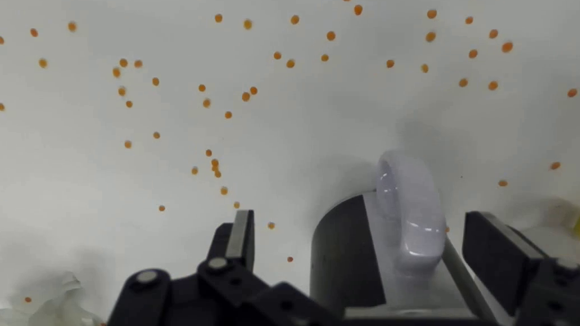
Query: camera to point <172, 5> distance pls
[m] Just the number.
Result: 0.206
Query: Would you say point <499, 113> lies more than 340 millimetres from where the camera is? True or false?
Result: false
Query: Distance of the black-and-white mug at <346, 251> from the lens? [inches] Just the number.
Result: 7.6
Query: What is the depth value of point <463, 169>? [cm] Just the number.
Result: 23.1
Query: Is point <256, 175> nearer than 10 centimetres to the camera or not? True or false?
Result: false
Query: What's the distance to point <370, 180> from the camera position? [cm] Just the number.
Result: 23.7
